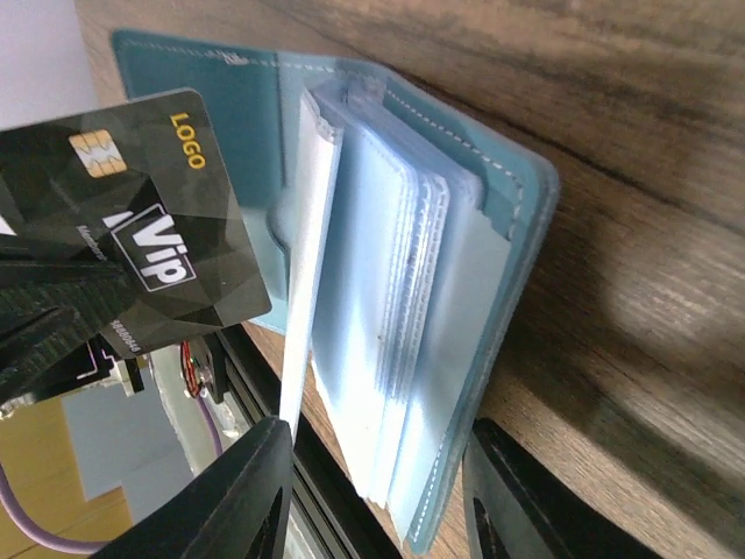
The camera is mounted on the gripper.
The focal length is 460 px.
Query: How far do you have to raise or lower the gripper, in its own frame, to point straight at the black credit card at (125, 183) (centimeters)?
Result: 4.6 centimeters up
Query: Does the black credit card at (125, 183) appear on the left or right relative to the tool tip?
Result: left
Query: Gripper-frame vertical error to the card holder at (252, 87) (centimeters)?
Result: 6.6 centimeters up
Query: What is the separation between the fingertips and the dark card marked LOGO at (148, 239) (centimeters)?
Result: 8.1 centimeters
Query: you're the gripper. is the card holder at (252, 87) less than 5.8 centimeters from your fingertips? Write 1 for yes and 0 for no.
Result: 0
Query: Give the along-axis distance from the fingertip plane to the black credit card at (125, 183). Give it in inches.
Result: 1.5 inches
